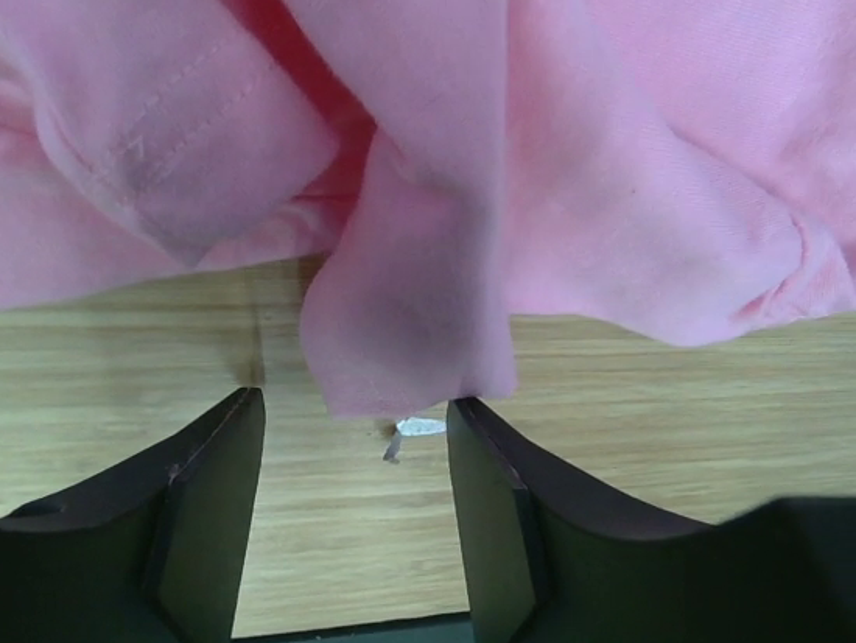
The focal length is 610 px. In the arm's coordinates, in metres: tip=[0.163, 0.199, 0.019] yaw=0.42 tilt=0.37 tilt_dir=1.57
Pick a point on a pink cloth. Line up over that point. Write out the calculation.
Pink cloth: at (612, 142)
Going straight down, the gripper lands at: (352, 409)
Error right in the picture ≈ 0.048 m
Error up in the picture ≈ 0.065 m
Picture right, in the arm's axes = (cos(yaw), sin(yaw)) = (cos(0.42), sin(0.42)) = (0.913, 0.408)
Picture up, in the arm's axes = (-sin(yaw), cos(yaw)) = (-0.408, 0.913)
Move = error right × picture right + error up × picture up = 0.048 × (0.913, 0.408) + 0.065 × (-0.408, 0.913) = (0.017, 0.079) m
Goal = tip + move = (0.163, 0.199) + (0.017, 0.079) = (0.180, 0.278) m
Length of the move = √(0.017² + 0.079²) = 0.081 m
Already lined up (within 0.02 m)? 0.081 ≥ 0.02, so no
